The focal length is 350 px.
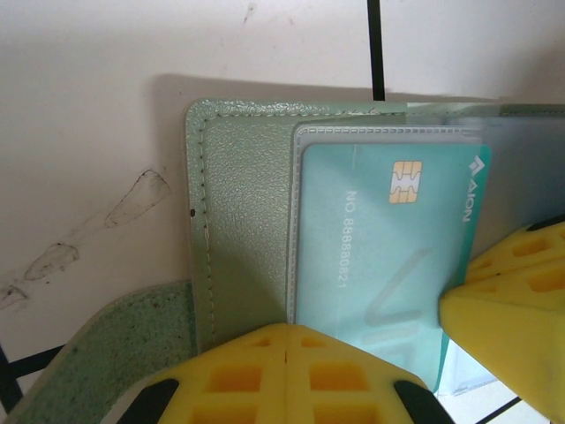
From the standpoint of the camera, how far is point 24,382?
0.073 m

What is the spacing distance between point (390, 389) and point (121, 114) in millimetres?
73

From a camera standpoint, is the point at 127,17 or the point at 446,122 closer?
the point at 127,17

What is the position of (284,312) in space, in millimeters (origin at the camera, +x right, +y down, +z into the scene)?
(1, 25, 89)

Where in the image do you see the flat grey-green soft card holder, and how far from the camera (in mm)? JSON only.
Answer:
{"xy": [243, 221], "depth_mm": 78}

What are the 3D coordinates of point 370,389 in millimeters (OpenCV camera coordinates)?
(16, 31, 62)

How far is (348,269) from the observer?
90 mm

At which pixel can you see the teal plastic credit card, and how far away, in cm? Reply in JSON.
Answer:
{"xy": [380, 247], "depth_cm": 9.1}

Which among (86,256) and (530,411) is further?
(530,411)

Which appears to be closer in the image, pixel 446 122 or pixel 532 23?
pixel 446 122

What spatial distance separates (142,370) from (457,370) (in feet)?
0.345

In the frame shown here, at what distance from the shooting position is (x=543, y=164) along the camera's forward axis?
11.2 centimetres

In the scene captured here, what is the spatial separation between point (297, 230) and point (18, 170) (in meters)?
0.058

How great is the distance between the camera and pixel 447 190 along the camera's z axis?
3.64 inches

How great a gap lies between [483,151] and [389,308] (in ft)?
0.164

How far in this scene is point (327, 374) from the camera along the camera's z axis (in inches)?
2.84

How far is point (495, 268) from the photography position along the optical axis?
0.341 ft

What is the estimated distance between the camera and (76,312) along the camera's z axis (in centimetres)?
7.4

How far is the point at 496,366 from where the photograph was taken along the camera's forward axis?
9.3 centimetres
